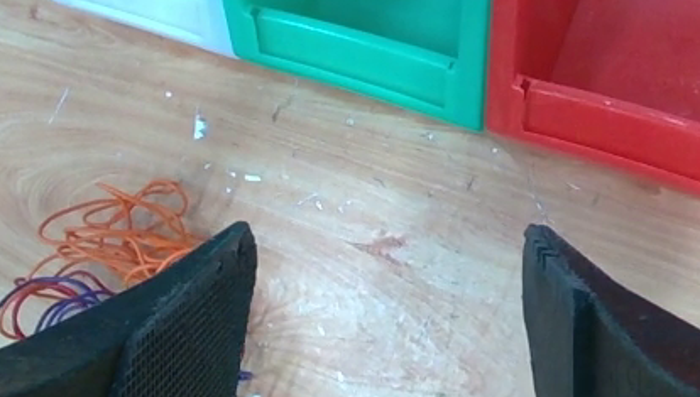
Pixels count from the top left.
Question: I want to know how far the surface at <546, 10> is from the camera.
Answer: ~25.9 centimeters

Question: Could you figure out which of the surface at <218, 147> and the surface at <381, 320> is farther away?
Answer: the surface at <218, 147>

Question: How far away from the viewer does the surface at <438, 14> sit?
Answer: ~32.3 centimeters

